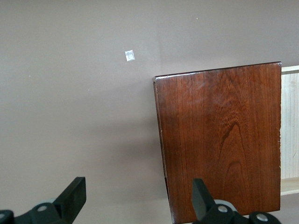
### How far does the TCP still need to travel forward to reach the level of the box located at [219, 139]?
220 mm.

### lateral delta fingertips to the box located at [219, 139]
156 mm to the right.

